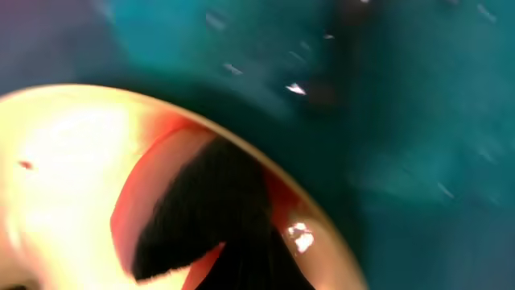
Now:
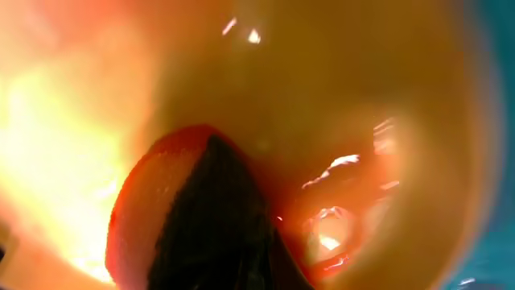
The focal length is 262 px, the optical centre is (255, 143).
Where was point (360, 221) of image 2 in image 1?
out of view
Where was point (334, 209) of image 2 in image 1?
out of view
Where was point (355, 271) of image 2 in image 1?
out of view
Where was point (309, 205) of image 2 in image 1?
out of view
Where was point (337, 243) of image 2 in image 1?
out of view
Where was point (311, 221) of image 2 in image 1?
out of view
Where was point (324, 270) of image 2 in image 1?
out of view
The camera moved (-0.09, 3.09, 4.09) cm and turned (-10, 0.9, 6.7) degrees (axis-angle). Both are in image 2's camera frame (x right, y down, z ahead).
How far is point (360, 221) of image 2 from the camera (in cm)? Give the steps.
Same point in image 1: out of view, so can't triangulate
Estimated depth ~ 9.4 cm
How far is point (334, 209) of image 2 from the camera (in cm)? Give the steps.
Same point in image 1: out of view, so can't triangulate
Estimated depth ~ 9.3 cm
